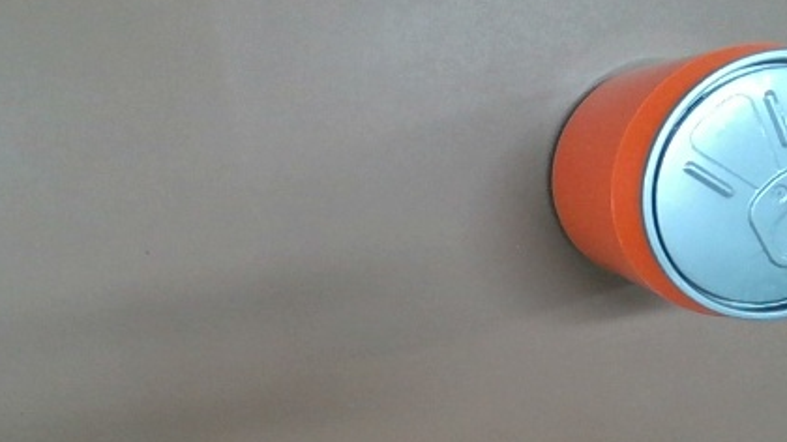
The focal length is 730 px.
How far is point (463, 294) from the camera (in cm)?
66.4
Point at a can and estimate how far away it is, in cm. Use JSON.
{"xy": [727, 176], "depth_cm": 44.0}
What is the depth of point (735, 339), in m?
0.68
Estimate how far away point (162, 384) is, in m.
0.68
